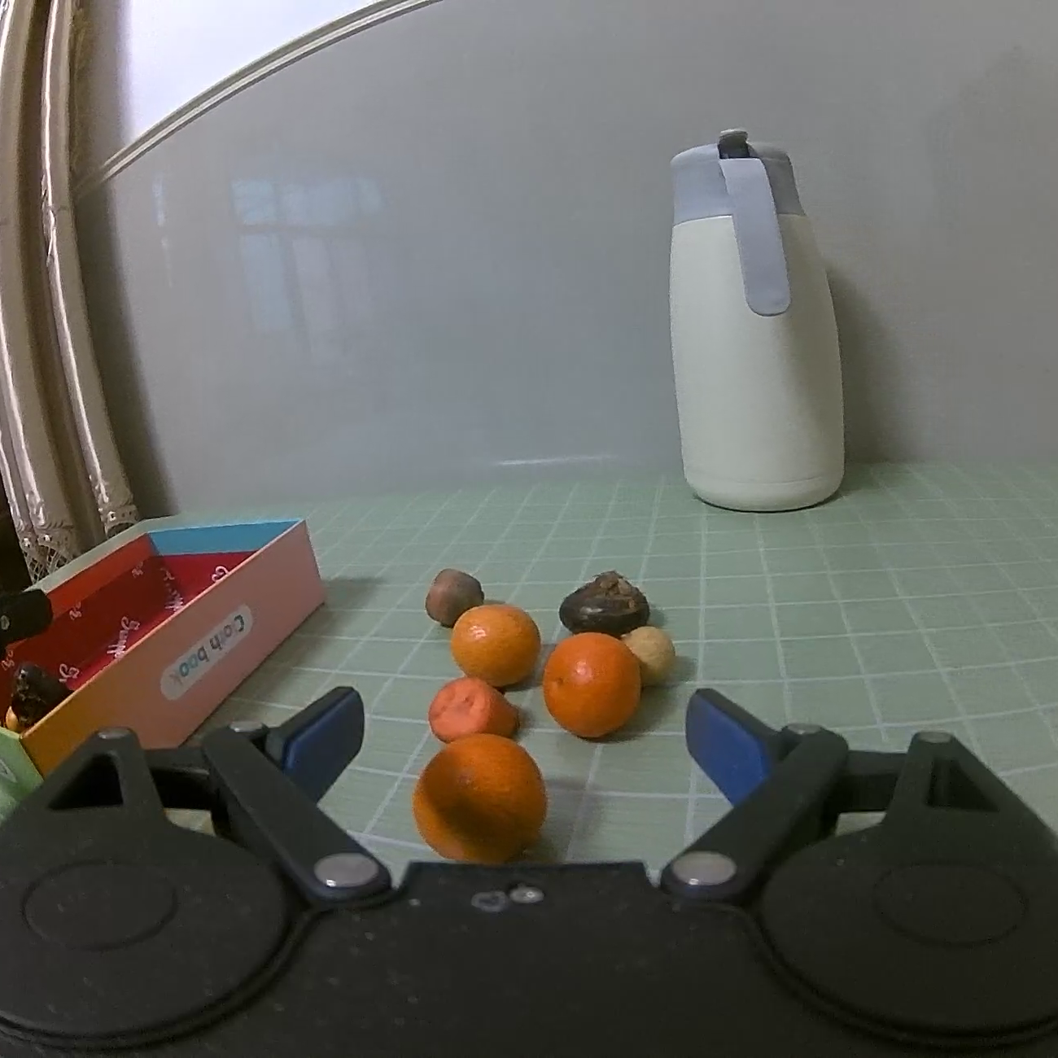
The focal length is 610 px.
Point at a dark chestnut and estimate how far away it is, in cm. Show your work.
Location: (607, 614)
Edge pixels: (566, 628), (639, 590)
Apparent size = √((639 − 566)² + (628 − 590)²) = 82 px
Actual size ≈ 4.0 cm
Depth = focal length × actual size / apparent size = 610 × 4.0 / 82 = 29.8 cm
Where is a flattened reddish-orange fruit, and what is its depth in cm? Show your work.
Location: (470, 709)
Edge pixels: (428, 712), (513, 705)
Apparent size = √((513 − 428)² + (712 − 705)²) = 85 px
Actual size ≈ 3.4 cm
Depth = focal length × actual size / apparent size = 610 × 3.4 / 85 = 24.4 cm
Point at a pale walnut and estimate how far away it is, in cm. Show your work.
Location: (650, 653)
Edge pixels: (640, 628), (667, 682)
Apparent size = √((667 − 640)² + (682 − 628)²) = 60 px
Actual size ≈ 2.5 cm
Depth = focal length × actual size / apparent size = 610 × 2.5 / 60 = 25.4 cm
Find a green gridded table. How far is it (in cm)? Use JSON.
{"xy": [907, 619], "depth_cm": 25.5}
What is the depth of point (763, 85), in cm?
37.9
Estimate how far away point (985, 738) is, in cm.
17.1
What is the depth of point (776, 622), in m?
0.278
